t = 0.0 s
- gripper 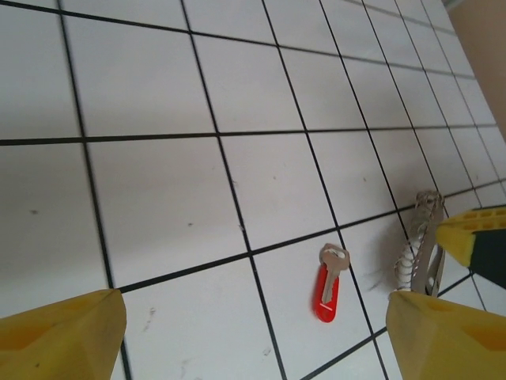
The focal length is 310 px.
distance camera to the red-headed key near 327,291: 259 millimetres
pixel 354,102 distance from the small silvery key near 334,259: 198 millimetres
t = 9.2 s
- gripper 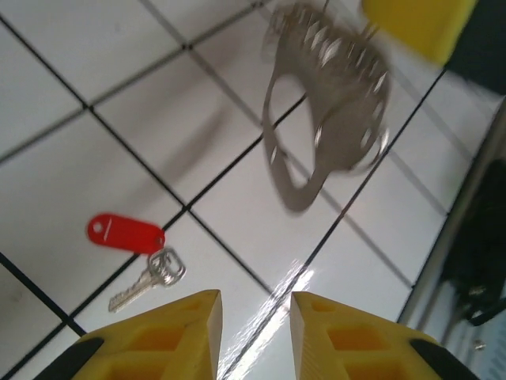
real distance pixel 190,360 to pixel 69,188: 184 millimetres
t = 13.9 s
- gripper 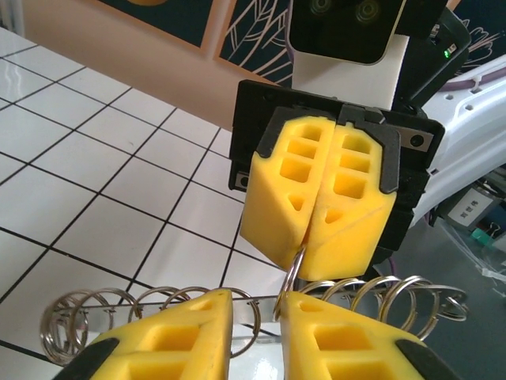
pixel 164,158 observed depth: 526 millimetres
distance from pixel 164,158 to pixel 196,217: 131 millimetres
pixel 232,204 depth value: 510 millimetres
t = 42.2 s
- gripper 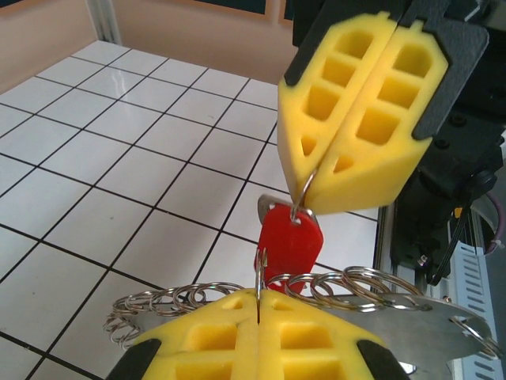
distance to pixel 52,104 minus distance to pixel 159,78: -89 millimetres
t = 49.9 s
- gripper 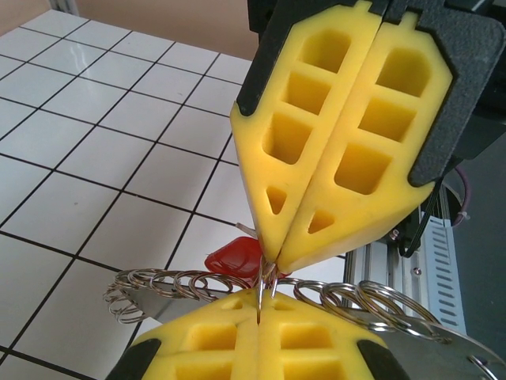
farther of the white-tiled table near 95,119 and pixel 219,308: the white-tiled table near 95,119
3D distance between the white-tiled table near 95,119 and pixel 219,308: 491 millimetres
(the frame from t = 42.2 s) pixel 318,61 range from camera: 103 millimetres
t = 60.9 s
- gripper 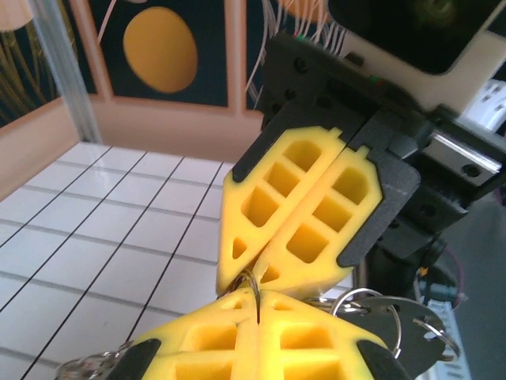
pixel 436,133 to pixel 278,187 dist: 63 millimetres
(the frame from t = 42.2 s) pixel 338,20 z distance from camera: 106 millimetres
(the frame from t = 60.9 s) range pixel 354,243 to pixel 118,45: 792 millimetres
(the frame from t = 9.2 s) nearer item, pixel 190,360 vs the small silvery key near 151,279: pixel 190,360
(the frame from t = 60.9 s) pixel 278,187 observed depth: 111 millimetres
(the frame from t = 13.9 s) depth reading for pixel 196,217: 463 millimetres
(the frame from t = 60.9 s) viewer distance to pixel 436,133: 116 millimetres
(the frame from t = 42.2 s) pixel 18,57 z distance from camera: 620 millimetres
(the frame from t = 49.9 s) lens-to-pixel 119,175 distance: 423 millimetres
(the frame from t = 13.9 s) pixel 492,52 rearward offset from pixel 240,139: 385 millimetres
